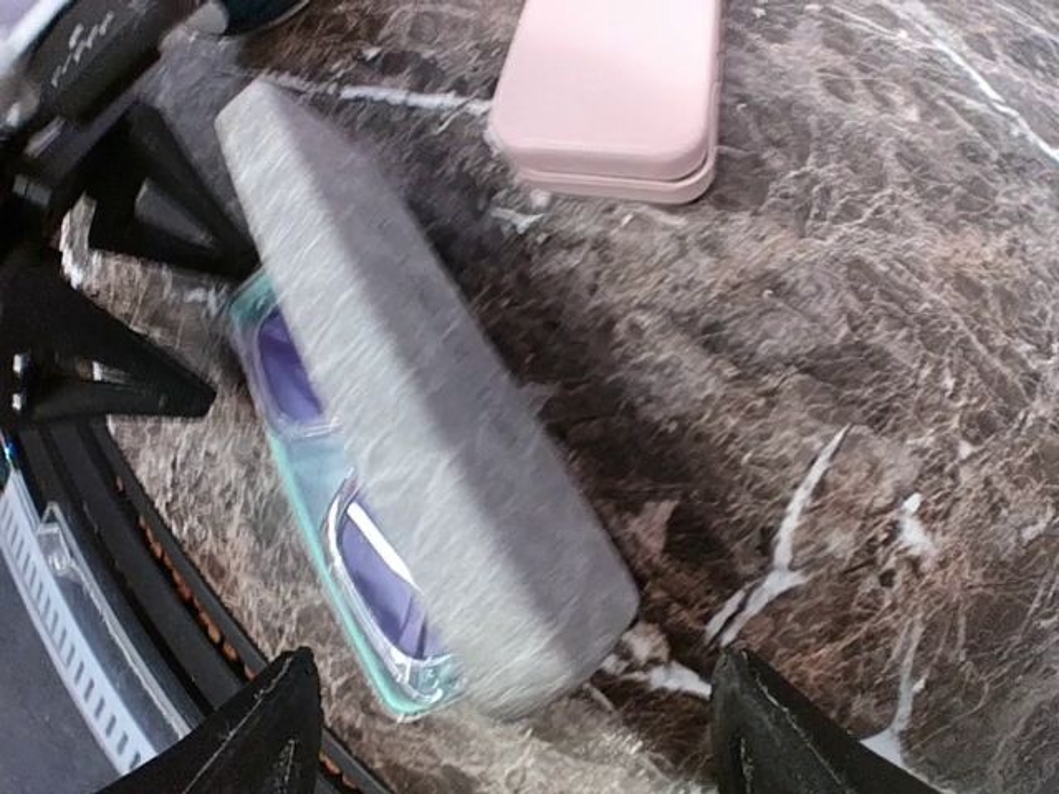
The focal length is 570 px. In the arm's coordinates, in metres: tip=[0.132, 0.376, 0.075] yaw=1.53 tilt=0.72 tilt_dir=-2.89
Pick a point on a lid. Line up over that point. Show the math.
Lid: at (397, 397)
Where the gripper would land: (516, 686)
Error right in the picture ≈ -0.014 m
Error up in the picture ≈ 0.050 m
Picture right, in the arm's axes = (cos(yaw), sin(yaw)) = (cos(1.53), sin(1.53)) = (0.041, 0.999)
Picture up, in the arm's axes = (-sin(yaw), cos(yaw)) = (-0.999, 0.041)
Move = error right · picture right + error up · picture up = -0.014 · (0.041, 0.999) + 0.050 · (-0.999, 0.041) = (-0.051, -0.012) m
New position = tip + move = (0.132, 0.376) + (-0.051, -0.012) = (0.081, 0.364) m
Distance to move = √((-0.051)² + (-0.012)²) = 0.052 m
Lined up already (within 0.02 m)? 0.052 ≥ 0.02, so no
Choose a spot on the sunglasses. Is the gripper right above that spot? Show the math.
Sunglasses: at (373, 579)
Where the gripper would land: (516, 686)
Error right in the picture ≈ -0.047 m
Error up in the picture ≈ 0.016 m
Picture right, in the arm's axes = (cos(yaw), sin(yaw)) = (cos(1.53), sin(1.53)) = (0.041, 0.999)
Picture up, in the arm's axes = (-sin(yaw), cos(yaw)) = (-0.999, 0.041)
Move = error right · picture right + error up · picture up = -0.047 · (0.041, 0.999) + 0.016 · (-0.999, 0.041) = (-0.018, -0.046) m
New position = tip + move = (0.132, 0.376) + (-0.018, -0.046) = (0.114, 0.330) m
Distance to move = √((-0.018)² + (-0.046)²) = 0.049 m
Lined up (within 0.02 m)? 0.049 ≥ 0.02, so no
